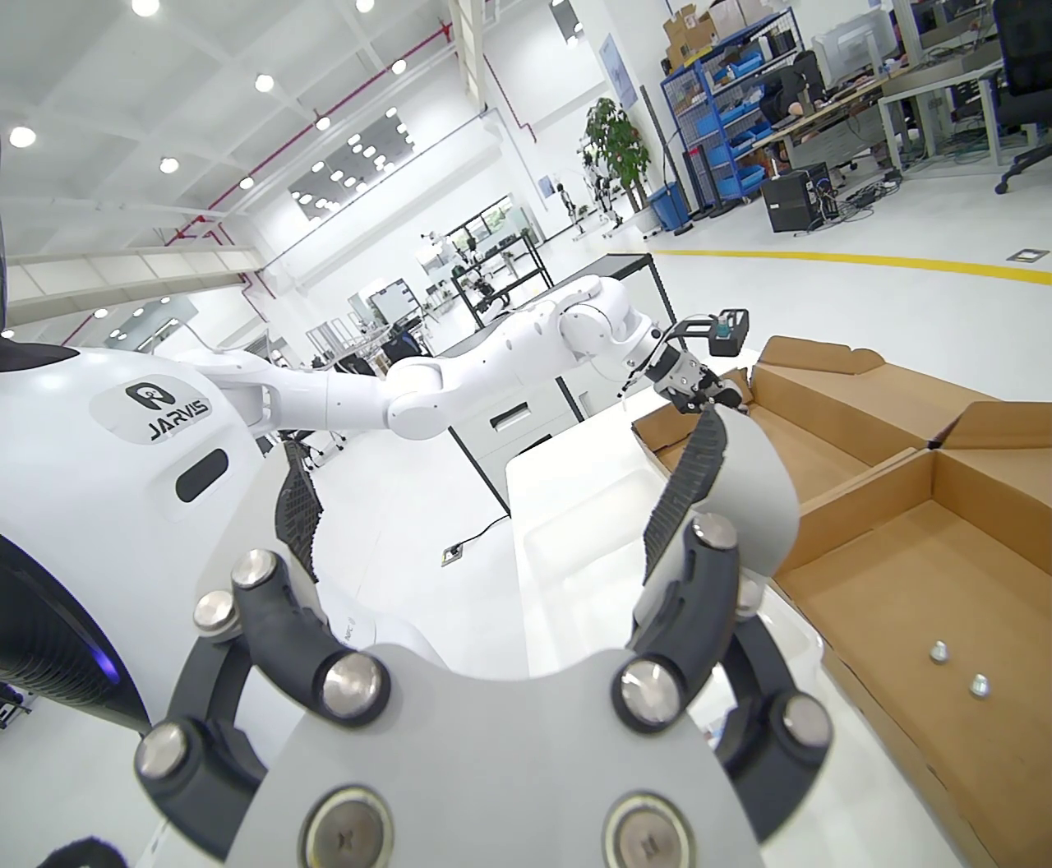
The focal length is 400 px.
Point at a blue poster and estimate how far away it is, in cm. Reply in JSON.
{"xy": [611, 58], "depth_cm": 386.3}
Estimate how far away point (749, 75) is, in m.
3.428
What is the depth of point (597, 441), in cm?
84.3
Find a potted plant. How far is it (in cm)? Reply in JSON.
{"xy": [619, 143], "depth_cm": 416.8}
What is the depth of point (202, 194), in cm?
557.6
